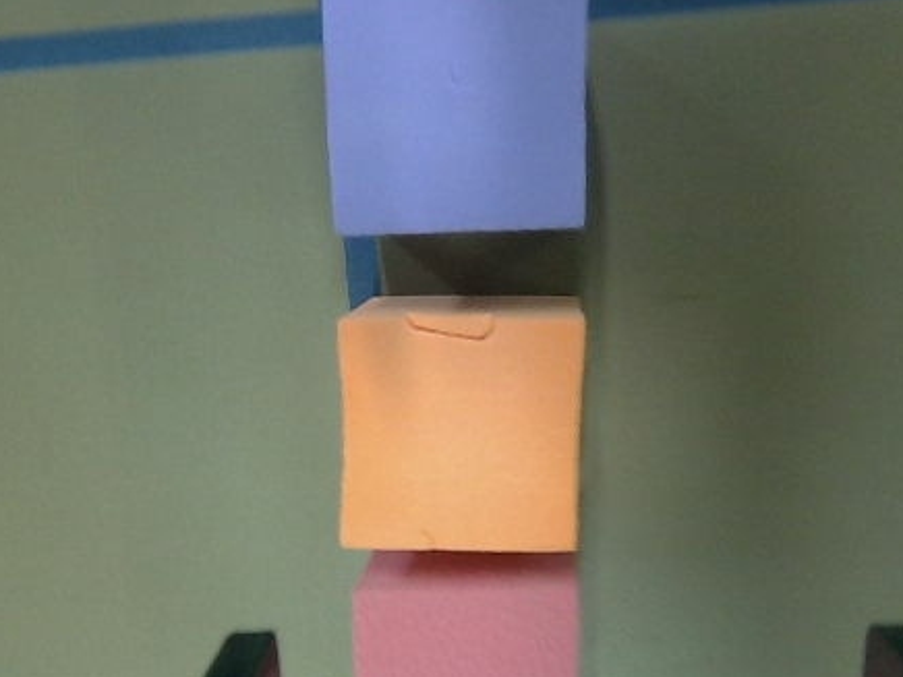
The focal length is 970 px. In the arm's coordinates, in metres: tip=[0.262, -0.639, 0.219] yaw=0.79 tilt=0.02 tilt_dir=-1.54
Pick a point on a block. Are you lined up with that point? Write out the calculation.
Block: at (454, 56)
Spot straight below the gripper: (559, 475)
Gap right in the image ≈ -0.024 m
Gap up in the image ≈ 0.102 m
Image right, in the arm's axes = (cos(yaw), sin(yaw)) = (cos(0.79), sin(0.79)) = (0.704, 0.710)
Image up, in the arm's axes = (-sin(yaw), cos(yaw)) = (-0.710, 0.704)
Move = gap right × image right + gap up × image up = -0.024 × (0.704, 0.710) + 0.102 × (-0.710, 0.704) = (-0.089, 0.055) m
Target = tip + move = (0.262, -0.639) + (-0.089, 0.055) = (0.173, -0.584) m
Distance to move = √((-0.089)² + 0.055²) = 0.105 m
Lined up (within 0.02 m)? 0.105 ≥ 0.02, so no
